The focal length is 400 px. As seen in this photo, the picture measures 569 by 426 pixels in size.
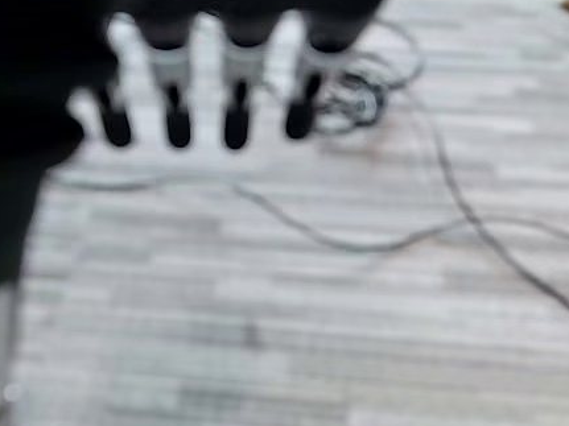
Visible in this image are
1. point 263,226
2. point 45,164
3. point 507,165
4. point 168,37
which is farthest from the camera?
point 507,165

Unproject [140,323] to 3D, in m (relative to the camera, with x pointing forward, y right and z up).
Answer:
(0.405, -0.149, -0.115)

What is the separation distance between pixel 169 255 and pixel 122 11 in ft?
1.296

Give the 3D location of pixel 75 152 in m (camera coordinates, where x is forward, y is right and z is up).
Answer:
(0.080, -0.044, 0.013)

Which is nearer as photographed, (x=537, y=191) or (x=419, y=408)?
(x=419, y=408)

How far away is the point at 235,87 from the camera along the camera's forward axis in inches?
6.87

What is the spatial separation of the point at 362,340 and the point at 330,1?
366 mm

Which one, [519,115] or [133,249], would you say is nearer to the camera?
[133,249]

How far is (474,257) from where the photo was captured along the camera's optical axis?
49.1 cm

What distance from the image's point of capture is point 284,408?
14.93 inches

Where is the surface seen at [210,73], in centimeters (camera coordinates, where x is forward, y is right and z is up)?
(64.7, -12.3, 23.2)

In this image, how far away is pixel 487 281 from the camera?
47.5 cm

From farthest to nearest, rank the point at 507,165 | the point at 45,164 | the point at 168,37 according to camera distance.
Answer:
the point at 507,165 → the point at 168,37 → the point at 45,164

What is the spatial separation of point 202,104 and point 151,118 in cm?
8.1

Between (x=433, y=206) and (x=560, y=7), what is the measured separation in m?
0.596

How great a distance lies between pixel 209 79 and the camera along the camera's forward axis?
25.11 inches

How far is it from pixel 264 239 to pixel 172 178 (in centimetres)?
15.0

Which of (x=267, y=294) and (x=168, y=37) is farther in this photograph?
(x=267, y=294)

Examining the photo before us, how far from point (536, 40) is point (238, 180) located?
613 mm

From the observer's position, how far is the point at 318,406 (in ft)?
1.259

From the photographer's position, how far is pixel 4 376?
0.110m

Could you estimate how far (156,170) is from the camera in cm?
52.0

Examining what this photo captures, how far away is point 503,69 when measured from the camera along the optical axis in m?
0.702
